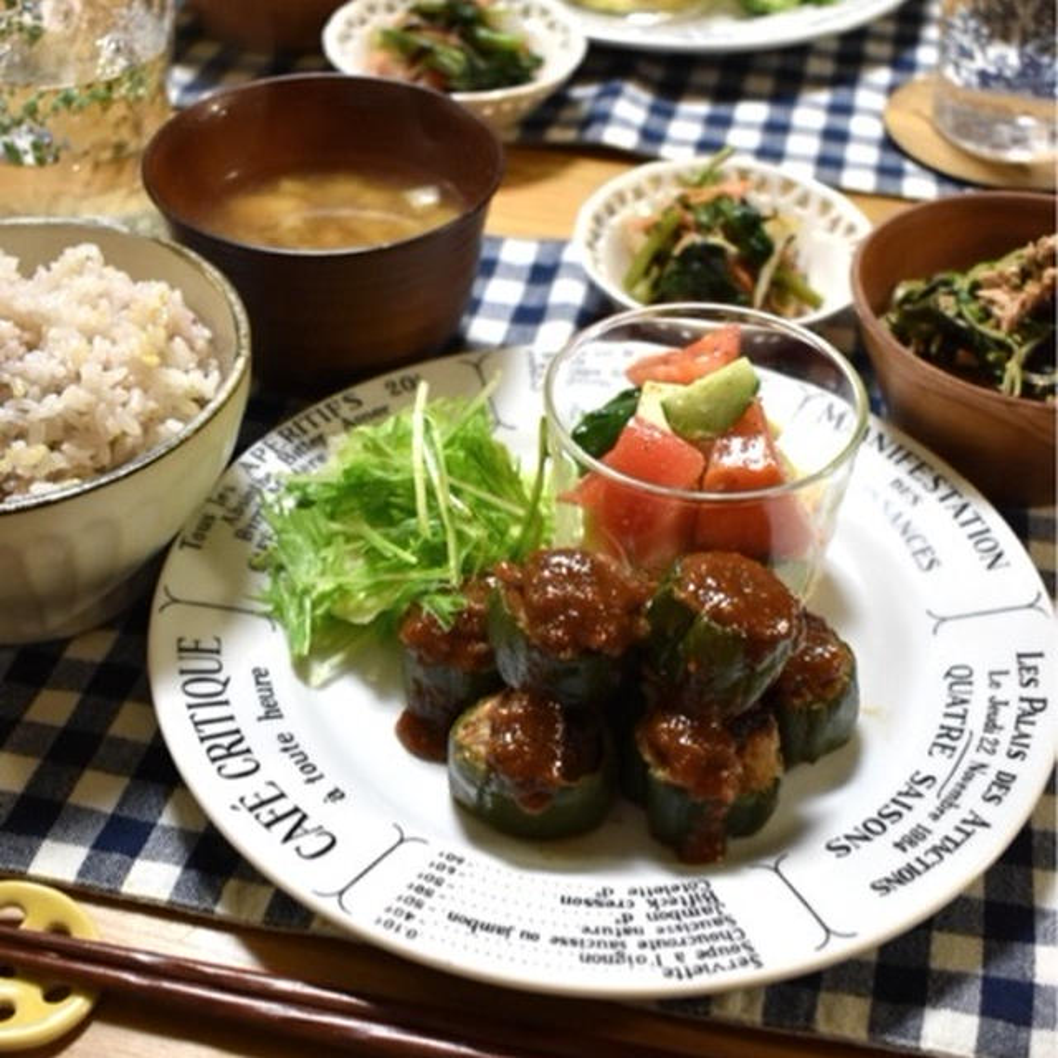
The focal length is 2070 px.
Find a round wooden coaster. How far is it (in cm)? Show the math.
Position in the image: (946, 152)
Opposite edges: (886, 106), (1053, 189)
Apparent span = sqrt((1053 - 886)^2 + (189 - 106)^2) = 186 px
True span ≈ 6.9 cm
Distance = focal length * true span / apparent span = 2070 * 6.9 / 186 = 76.8 cm
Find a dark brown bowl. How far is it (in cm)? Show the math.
Position in the image: (331, 285)
Opposite edges: (209, 96), (447, 338)
Apparent span = sqrt((447 - 209)^2 + (338 - 96)^2) = 339 px
True span ≈ 10.4 cm
Distance = focal length * true span / apparent span = 2070 * 10.4 / 339 = 63.5 cm
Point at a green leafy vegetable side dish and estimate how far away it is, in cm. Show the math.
Position in the image: (397, 524)
Opposite edges: (275, 617), (543, 435)
Apparent span = sqrt((543 - 275)^2 + (617 - 435)^2) = 324 px
True span ≈ 8.8 cm
Distance = focal length * true span / apparent span = 2070 * 8.8 / 324 = 56.2 cm
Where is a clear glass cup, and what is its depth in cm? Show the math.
Position in the image: (693, 513)
Opposite edges: (548, 437), (855, 453)
Apparent span = sqrt((855 - 548)^2 + (453 - 437)^2) = 307 px
True span ≈ 8.3 cm
Distance = focal length * true span / apparent span = 2070 * 8.3 / 307 = 56.0 cm
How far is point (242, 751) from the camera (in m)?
0.51
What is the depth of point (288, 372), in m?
0.63
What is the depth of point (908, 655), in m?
0.55
